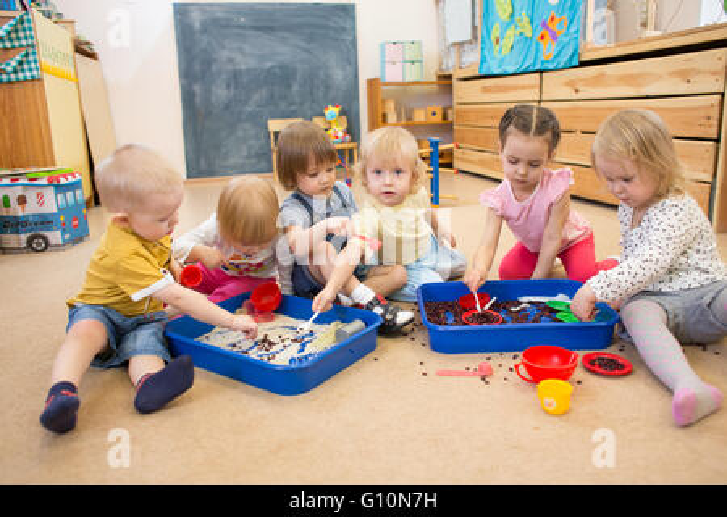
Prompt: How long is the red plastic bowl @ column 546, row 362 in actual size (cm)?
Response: around 14 cm

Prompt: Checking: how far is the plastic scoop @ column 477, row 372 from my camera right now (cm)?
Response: around 173 cm

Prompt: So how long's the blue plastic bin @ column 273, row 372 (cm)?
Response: around 47 cm

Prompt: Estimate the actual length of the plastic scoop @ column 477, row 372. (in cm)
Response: around 13 cm

